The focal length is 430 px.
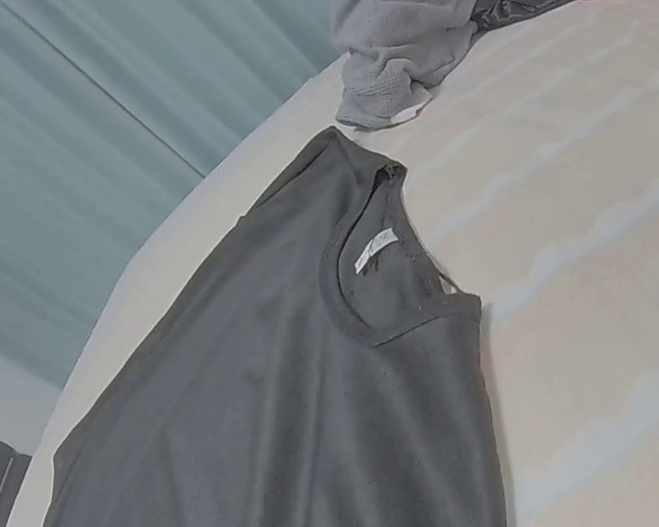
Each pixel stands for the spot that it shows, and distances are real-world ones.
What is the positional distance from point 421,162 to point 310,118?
48.1cm

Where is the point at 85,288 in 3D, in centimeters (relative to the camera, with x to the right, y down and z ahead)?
(-118.2, 6.2, 204.2)

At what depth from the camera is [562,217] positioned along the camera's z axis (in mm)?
175

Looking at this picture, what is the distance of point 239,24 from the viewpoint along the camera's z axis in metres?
1.478

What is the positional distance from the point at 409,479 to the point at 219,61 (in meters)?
1.669

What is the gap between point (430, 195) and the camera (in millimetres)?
271

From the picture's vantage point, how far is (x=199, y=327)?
40.1 centimetres

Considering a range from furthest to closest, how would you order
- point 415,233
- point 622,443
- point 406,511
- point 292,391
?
point 415,233 > point 292,391 > point 406,511 > point 622,443

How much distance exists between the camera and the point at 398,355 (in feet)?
0.584

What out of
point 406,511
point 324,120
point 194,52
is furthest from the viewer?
point 194,52

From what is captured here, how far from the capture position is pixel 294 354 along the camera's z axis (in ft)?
0.799

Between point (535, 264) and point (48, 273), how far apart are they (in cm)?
232.2

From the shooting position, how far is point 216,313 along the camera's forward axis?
38.8 centimetres

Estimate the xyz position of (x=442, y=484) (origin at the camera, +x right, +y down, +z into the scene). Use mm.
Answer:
(34, 68, 119)

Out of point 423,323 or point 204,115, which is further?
point 204,115

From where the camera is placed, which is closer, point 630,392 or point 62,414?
point 630,392

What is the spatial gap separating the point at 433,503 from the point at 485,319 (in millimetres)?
79

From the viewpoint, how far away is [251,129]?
1.674 m

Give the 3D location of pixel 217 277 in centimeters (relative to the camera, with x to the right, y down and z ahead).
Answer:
(-11.4, 1.2, 45.0)

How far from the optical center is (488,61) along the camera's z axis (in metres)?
0.384

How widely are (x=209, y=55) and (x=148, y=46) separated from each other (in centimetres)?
22.0

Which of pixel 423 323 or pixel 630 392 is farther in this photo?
pixel 423 323

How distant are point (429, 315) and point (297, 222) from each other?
0.719 ft
